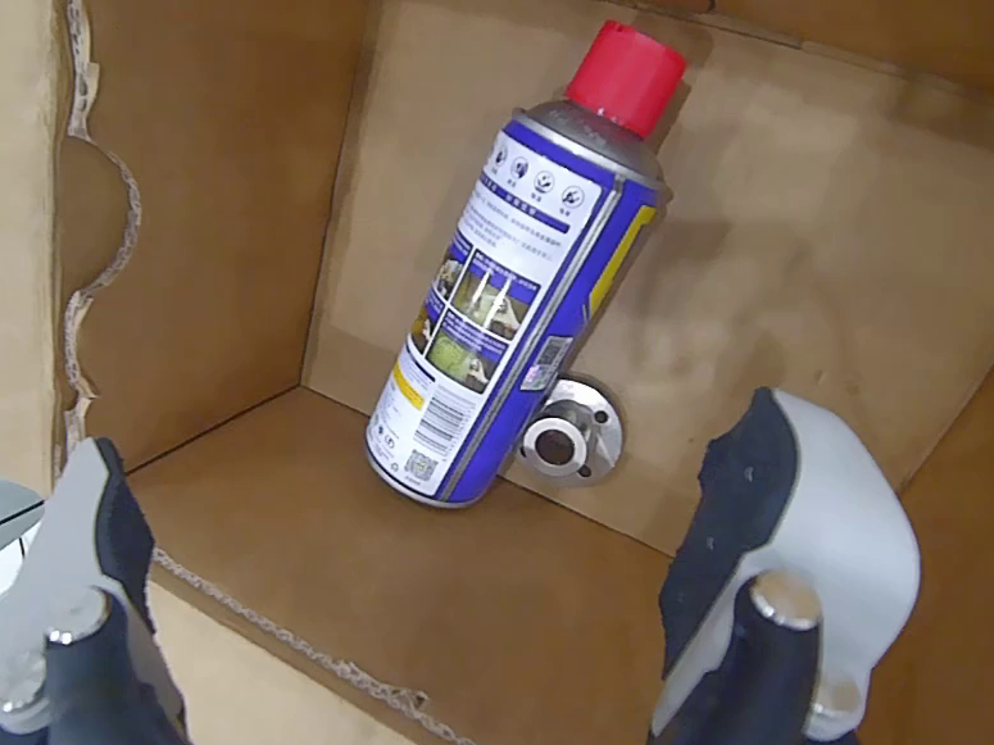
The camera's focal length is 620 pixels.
1. Is the blue spray can more than 0.1m in width?
no
2. How far away from the viewer does the blue spray can sit in m? Tell me briefly.
Close to 0.217m.
3. Distance, the blue spray can at (525, 280) to the small metal flange at (575, 448) in m? Tell me briefly.
Just about 0.097m.
4. real length of the blue spray can in m? Tell me briefly.
It measures roughly 0.196m.
5. Estimate depth: the small metal flange. (in m) Tell me briefly.
It's about 0.282m away.
